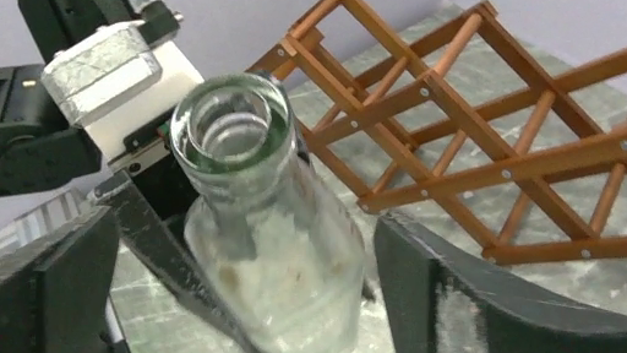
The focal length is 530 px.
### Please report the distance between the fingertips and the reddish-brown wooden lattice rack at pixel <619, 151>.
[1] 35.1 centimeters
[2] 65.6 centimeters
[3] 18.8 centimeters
[1]

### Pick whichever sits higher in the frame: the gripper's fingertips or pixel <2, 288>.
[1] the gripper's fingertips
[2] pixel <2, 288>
[1]

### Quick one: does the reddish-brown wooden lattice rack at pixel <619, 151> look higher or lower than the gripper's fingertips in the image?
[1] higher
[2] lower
[1]

